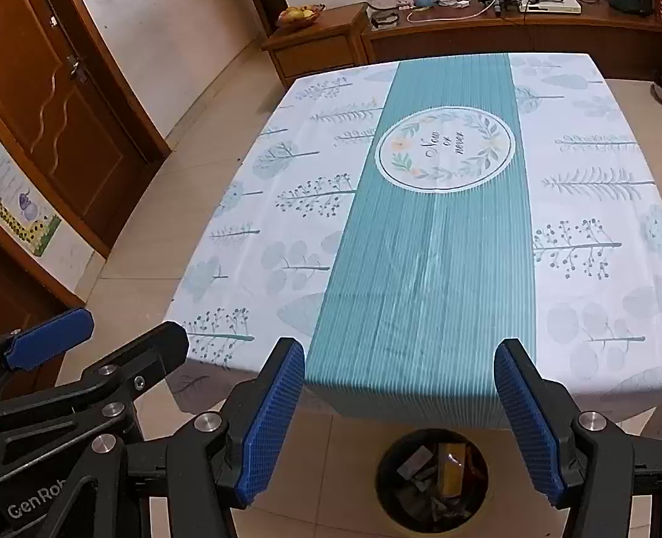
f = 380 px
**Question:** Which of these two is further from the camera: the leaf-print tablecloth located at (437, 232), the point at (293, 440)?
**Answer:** Between the leaf-print tablecloth located at (437, 232) and the point at (293, 440), the more distant from the lens is the point at (293, 440).

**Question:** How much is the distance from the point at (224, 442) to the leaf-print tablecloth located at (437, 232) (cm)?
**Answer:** From the point at (224, 442) to the leaf-print tablecloth located at (437, 232) it is 39.0 centimeters.

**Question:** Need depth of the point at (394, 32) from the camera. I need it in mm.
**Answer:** Seen from the camera, the point at (394, 32) lies at a depth of 1637 millimeters.

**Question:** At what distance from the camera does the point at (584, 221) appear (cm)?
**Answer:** From the viewpoint of this photo, the point at (584, 221) is 37.0 centimeters away.

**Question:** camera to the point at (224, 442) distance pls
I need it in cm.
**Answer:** The distance between the lens and the point at (224, 442) is 8.5 centimeters.

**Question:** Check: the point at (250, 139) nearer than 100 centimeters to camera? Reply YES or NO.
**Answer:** NO

